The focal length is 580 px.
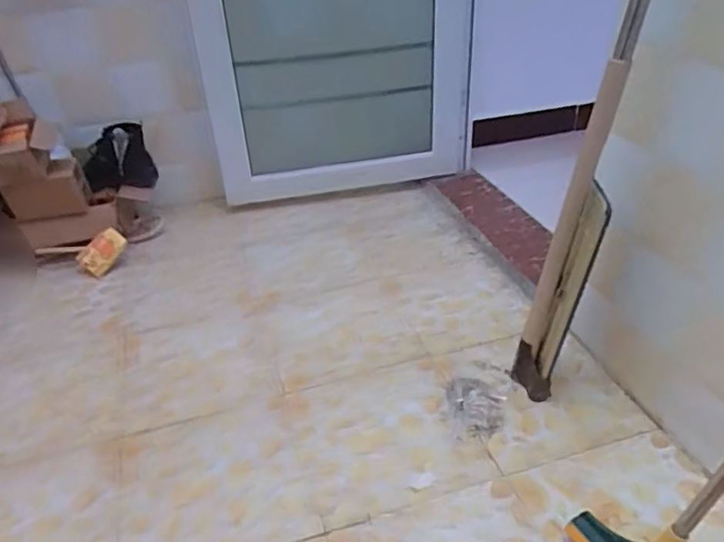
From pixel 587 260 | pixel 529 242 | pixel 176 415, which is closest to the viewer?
pixel 587 260

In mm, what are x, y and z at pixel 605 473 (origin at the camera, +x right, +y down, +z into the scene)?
(389, 324, 923)

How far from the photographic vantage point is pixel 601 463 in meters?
0.940

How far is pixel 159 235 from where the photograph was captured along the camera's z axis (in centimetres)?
146.6

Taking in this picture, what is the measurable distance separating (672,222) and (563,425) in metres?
0.386

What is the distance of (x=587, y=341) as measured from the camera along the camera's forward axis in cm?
108.3

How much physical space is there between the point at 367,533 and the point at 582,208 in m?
0.585

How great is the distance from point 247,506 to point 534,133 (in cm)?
162.4

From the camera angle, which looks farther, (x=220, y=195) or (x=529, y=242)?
(x=220, y=195)

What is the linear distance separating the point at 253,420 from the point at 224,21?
2.965 feet

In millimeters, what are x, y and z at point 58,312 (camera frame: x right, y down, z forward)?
(-653, 91, 1244)

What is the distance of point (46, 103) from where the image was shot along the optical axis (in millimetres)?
1356

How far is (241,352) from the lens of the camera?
45.99 inches

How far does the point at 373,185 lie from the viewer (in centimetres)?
170.2

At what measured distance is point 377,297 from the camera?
4.342 feet

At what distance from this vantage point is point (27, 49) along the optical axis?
129.3 centimetres

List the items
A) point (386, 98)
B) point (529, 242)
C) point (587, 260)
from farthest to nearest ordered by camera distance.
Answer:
point (386, 98), point (529, 242), point (587, 260)

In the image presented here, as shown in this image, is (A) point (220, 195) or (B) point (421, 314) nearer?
(B) point (421, 314)

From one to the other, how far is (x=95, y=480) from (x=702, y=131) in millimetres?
1035

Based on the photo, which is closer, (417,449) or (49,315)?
(417,449)

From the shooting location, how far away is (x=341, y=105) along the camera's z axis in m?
1.652

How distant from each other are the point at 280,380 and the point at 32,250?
72.7 centimetres

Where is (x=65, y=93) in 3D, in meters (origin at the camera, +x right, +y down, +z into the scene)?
(-0.705, -0.423, 1.373)
